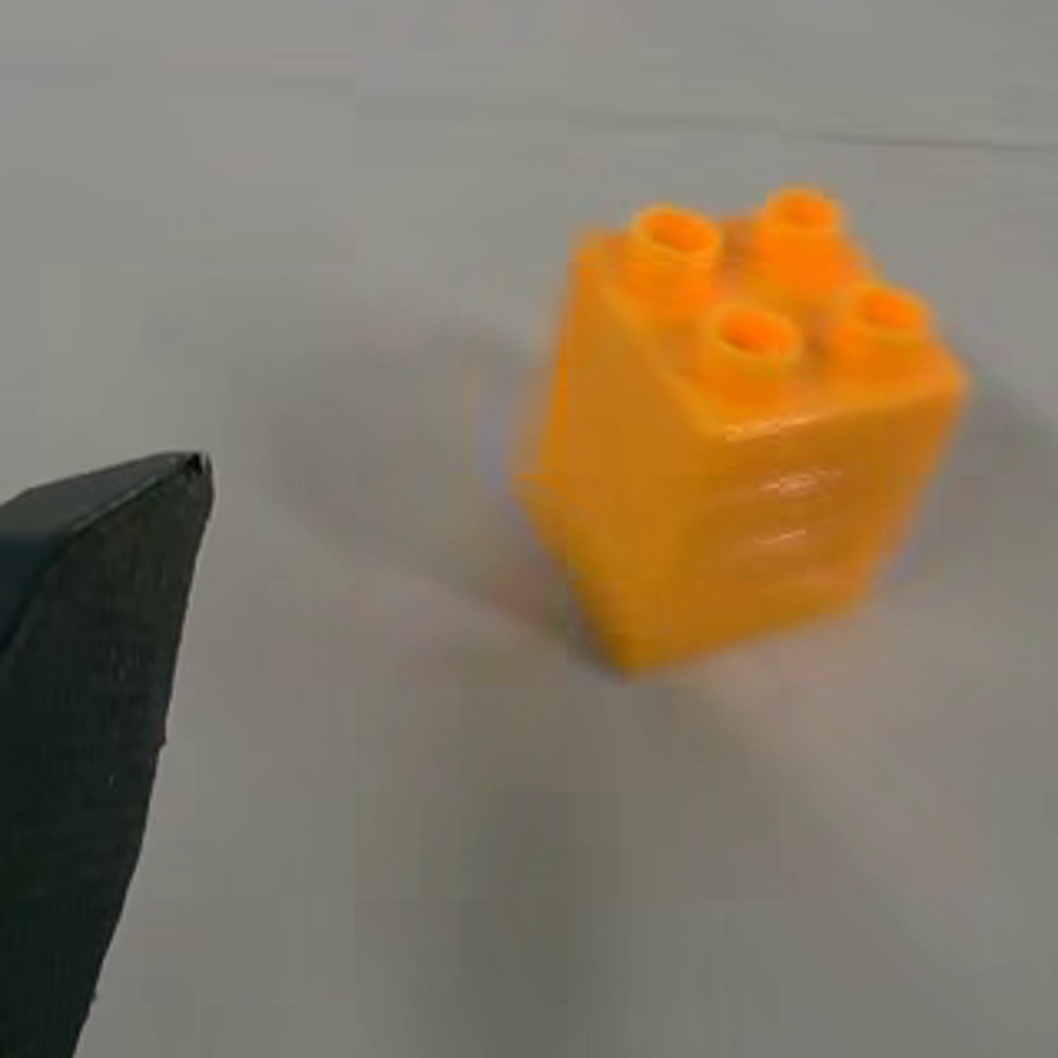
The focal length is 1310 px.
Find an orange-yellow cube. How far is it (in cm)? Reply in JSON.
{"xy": [741, 426], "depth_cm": 12.9}
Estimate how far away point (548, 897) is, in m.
0.125
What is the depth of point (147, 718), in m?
0.086
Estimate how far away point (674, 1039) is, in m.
0.116
